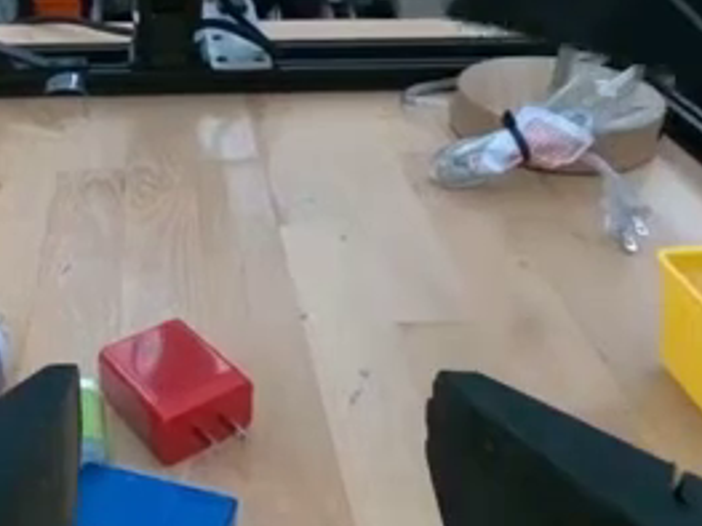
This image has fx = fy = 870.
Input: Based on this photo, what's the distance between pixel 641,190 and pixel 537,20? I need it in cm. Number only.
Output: 33.7
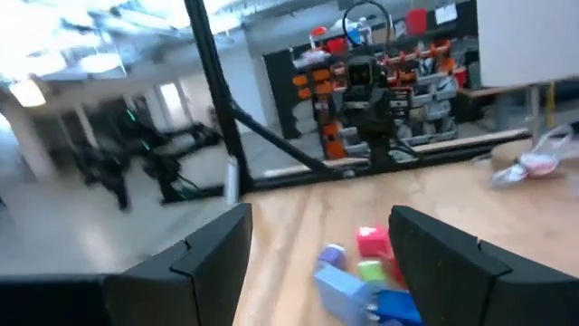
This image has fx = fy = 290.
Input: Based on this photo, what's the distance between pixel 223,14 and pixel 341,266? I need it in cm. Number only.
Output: 433.5
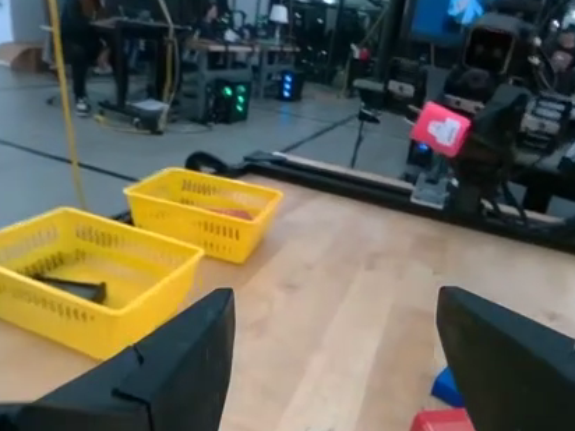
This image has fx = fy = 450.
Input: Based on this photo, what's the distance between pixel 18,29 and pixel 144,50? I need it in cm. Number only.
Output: 217.1
